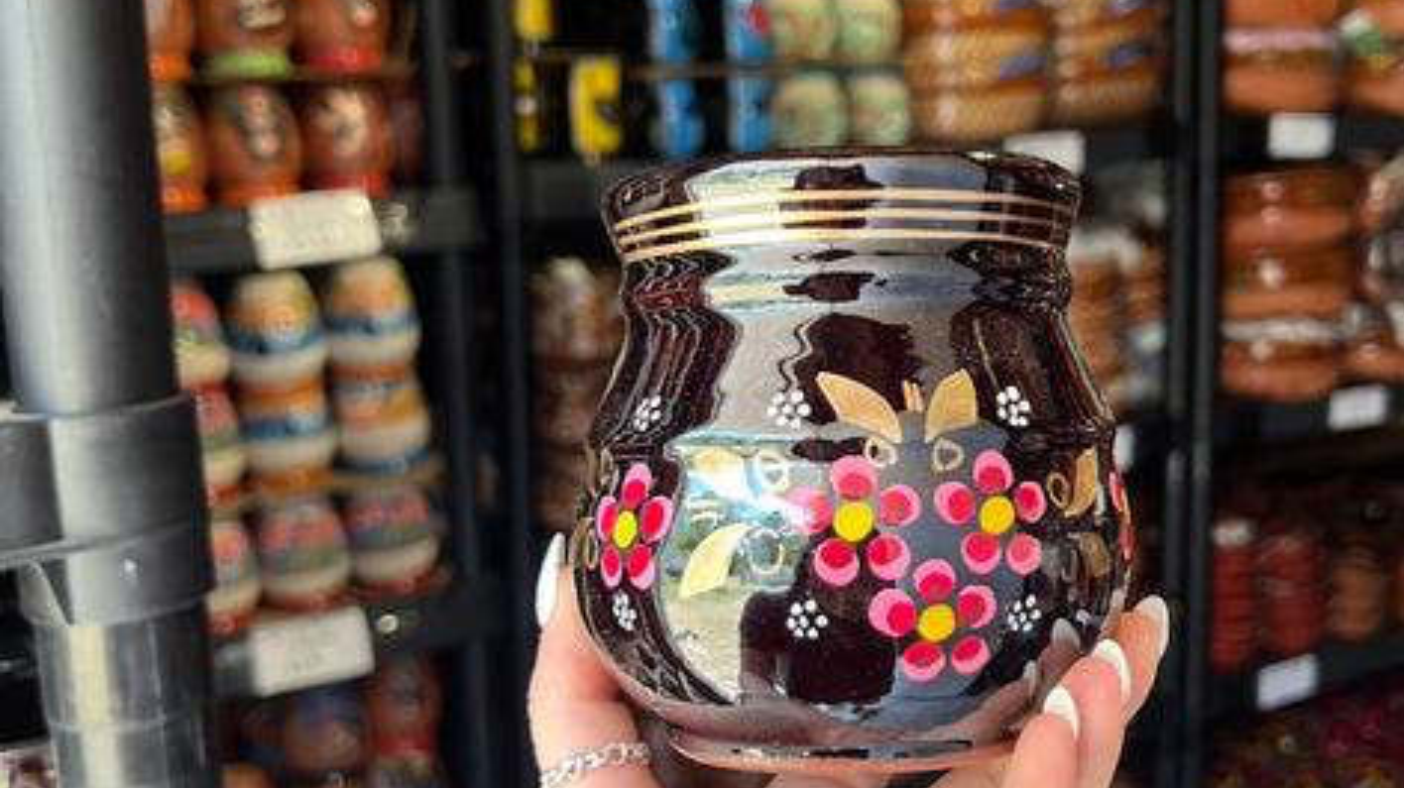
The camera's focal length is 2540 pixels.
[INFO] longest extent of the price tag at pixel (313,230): 0.1 m
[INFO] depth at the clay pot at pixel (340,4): 1.7 m
